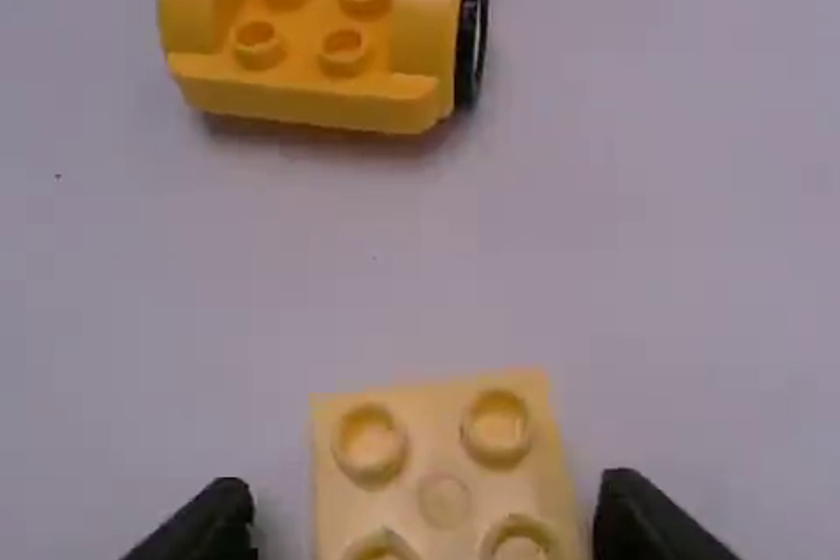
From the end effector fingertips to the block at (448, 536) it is 0.9cm.
